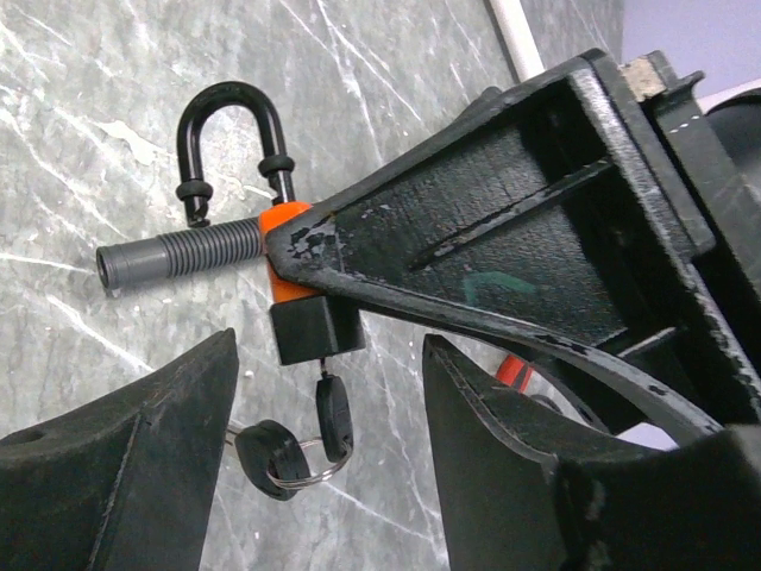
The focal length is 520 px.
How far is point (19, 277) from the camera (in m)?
0.250
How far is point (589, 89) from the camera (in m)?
0.109
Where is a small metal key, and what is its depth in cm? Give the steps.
Location: (269, 451)
Edge pixels: (257, 424), (289, 498)
Span in pixels = √((289 - 257)² + (498 - 424)²) = 81 px
True span ≈ 2.4 cm
Depth = focal length · true span / span in pixels = 520 · 2.4 / 81 = 15.4 cm
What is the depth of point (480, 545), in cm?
8.3
